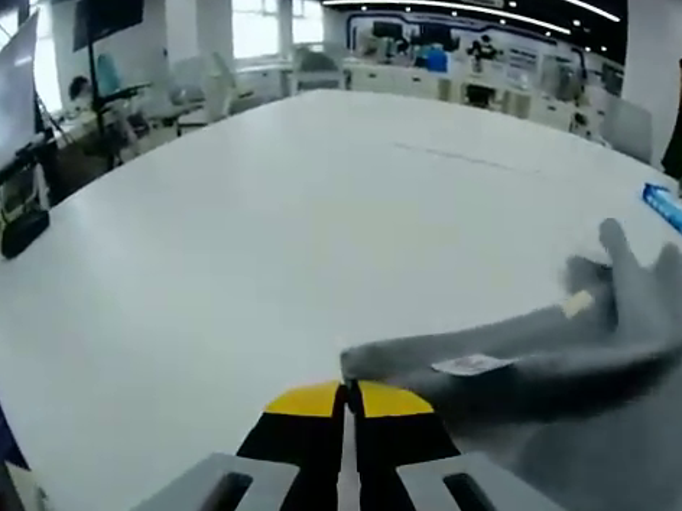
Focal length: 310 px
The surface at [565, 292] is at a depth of 0.196 m.
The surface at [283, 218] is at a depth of 0.280 m.
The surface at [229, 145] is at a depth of 0.485 m.
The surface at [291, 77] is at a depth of 2.380 m.
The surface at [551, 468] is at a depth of 0.094 m.
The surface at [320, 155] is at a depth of 0.422 m.
